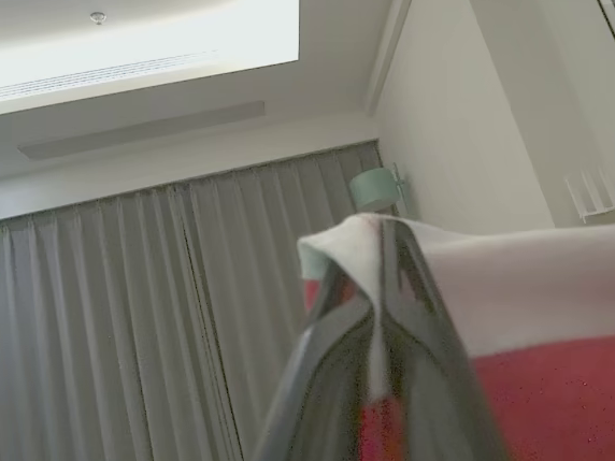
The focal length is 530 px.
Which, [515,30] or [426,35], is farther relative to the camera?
[426,35]

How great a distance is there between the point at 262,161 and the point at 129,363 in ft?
5.02

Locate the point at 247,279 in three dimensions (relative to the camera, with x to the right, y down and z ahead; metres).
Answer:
(-0.375, 0.318, 3.548)

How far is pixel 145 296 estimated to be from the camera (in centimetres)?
352.5

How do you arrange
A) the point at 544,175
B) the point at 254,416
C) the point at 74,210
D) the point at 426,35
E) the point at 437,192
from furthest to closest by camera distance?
1. the point at 74,210
2. the point at 254,416
3. the point at 437,192
4. the point at 426,35
5. the point at 544,175

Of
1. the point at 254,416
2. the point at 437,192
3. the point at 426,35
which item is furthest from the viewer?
the point at 254,416

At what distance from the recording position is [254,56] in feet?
9.76

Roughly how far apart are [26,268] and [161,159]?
107.3cm

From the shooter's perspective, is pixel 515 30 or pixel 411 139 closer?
pixel 515 30

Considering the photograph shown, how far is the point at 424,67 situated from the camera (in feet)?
8.37

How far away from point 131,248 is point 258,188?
2.963 ft

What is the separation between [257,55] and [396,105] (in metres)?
0.88

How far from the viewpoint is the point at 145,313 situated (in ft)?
11.48

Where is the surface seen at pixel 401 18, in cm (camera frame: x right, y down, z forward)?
(49.4, -111.5, 266.6)

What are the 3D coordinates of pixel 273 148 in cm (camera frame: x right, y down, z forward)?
(-22.7, -57.7, 373.1)

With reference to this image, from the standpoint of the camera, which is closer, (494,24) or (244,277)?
(494,24)

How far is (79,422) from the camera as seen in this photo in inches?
131.85

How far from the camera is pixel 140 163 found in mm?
3696

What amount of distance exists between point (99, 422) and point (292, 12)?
2626 mm

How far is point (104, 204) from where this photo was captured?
144.83 inches

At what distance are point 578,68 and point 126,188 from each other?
2.89m

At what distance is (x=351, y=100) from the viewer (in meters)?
3.68

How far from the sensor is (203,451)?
3.31 m
